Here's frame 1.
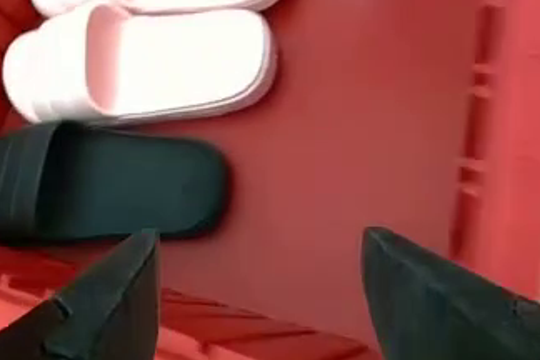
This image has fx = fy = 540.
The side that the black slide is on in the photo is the left.
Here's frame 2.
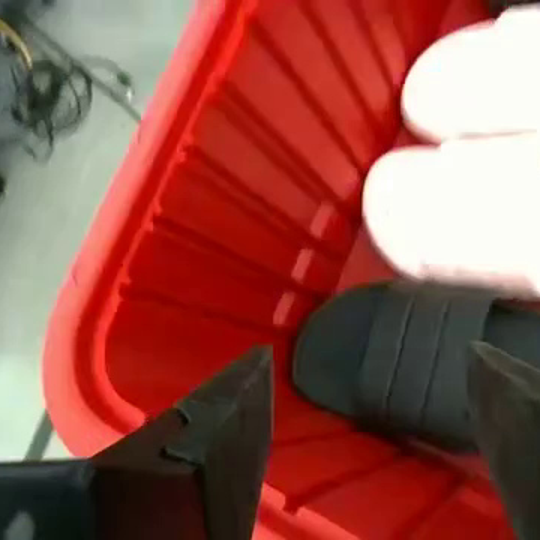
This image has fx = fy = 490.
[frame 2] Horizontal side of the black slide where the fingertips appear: left
